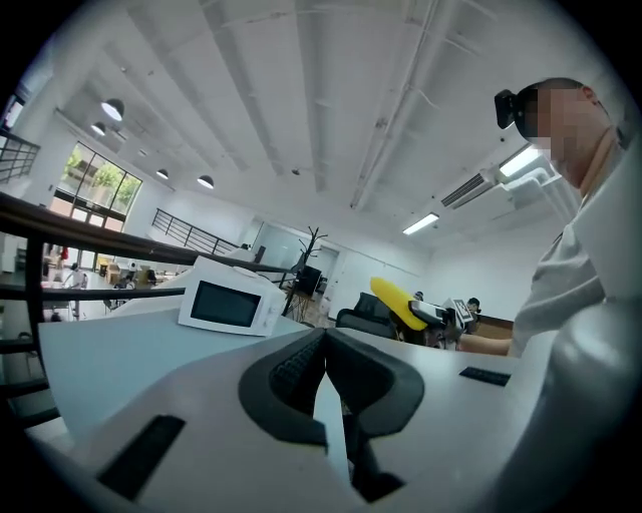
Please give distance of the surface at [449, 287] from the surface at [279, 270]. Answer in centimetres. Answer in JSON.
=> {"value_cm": 388.2}
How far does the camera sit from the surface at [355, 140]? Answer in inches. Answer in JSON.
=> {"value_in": 94.2}
